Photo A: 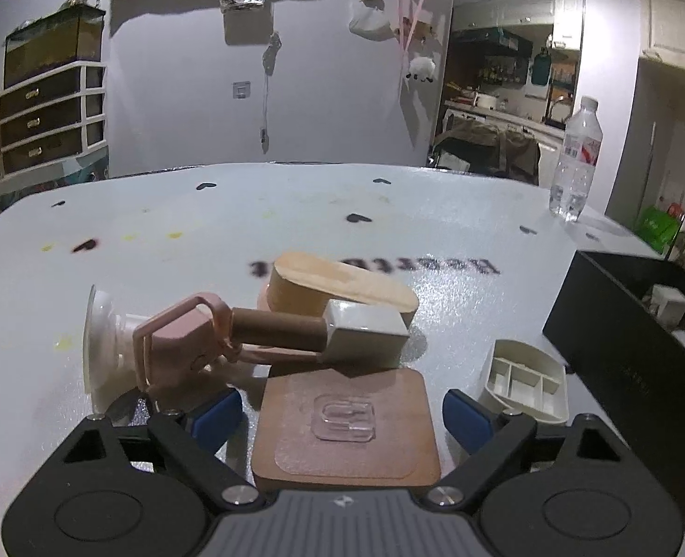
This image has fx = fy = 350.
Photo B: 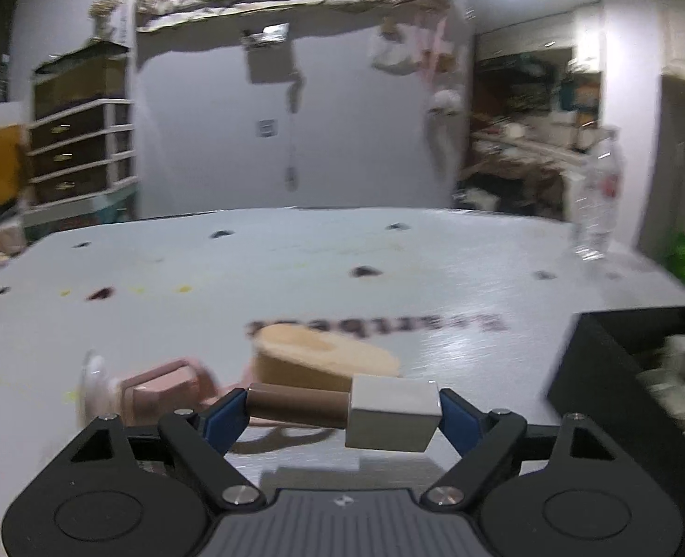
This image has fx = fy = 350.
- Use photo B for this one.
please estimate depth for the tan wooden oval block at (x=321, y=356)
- The camera is 19.1cm from the tan wooden oval block at (x=321, y=356).
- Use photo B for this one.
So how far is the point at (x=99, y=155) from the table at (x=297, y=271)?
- Straight line: 85.9cm.
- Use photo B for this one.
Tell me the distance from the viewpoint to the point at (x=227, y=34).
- Somewhere near 86.2cm.
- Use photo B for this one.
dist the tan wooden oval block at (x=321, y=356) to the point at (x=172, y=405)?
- Looks like 8.6cm.
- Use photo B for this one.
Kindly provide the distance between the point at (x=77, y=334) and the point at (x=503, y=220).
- That's roughly 67.0cm.
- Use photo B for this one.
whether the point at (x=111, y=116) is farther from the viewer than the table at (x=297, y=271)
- yes
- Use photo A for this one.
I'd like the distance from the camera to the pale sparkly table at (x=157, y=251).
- The camera is 27.6cm from the pale sparkly table at (x=157, y=251).
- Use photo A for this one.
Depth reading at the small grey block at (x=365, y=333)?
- I'd estimate 15.9cm.
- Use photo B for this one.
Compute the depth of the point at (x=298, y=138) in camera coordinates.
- 106.1cm from the camera.
